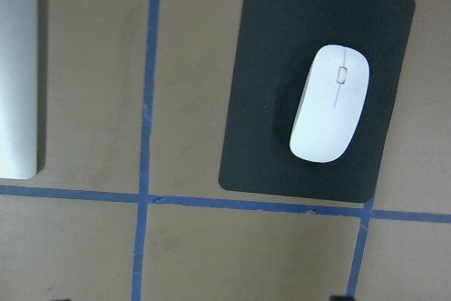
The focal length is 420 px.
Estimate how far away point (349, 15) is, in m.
0.398
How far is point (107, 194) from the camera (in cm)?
43.1
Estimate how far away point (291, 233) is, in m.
0.449
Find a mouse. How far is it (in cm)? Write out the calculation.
Position in the image: (331, 115)
Opposite edges: (314, 162), (348, 47)
Size in the image = sqrt((348 - 314)**2 + (162 - 47)**2) = 120 px
Actual size ~ 11.3 cm
Depth = focal length * actual size / size in the image = 420 * 11.3 / 120 = 39.5 cm
